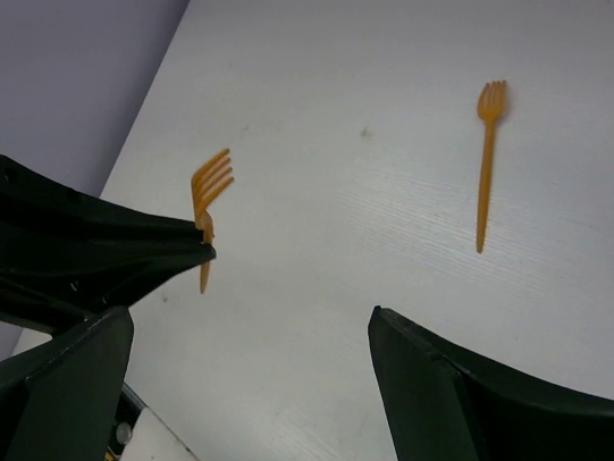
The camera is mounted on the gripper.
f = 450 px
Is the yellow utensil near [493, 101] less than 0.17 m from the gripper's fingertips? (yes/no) no
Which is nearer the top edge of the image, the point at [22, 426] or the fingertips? the fingertips
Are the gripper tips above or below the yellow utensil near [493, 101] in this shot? below
